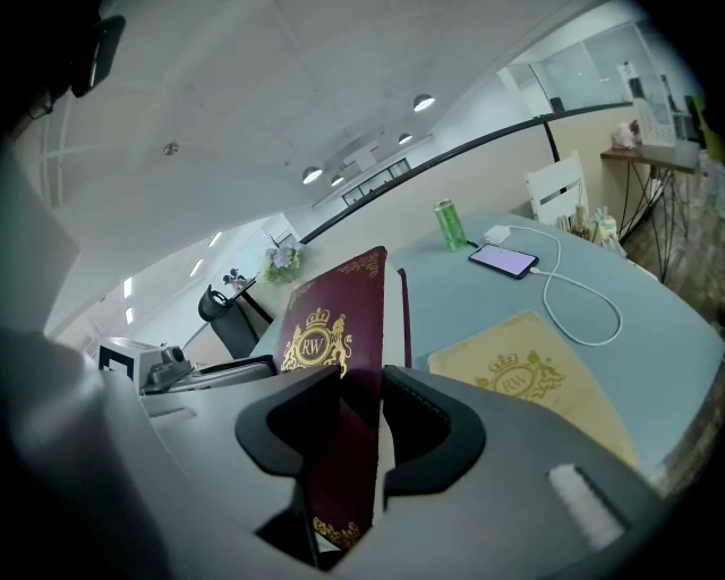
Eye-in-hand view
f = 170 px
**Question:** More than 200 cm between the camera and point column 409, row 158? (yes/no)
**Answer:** Yes

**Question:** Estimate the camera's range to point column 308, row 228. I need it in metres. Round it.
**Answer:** Roughly 5.86 m

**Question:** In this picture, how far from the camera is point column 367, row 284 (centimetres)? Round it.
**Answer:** Roughly 13 cm

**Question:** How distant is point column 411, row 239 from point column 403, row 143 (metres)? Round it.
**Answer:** Roughly 6.63 m

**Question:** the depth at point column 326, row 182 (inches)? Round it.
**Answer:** Roughly 244 in

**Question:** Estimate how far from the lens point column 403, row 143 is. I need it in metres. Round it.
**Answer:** Roughly 5.10 m

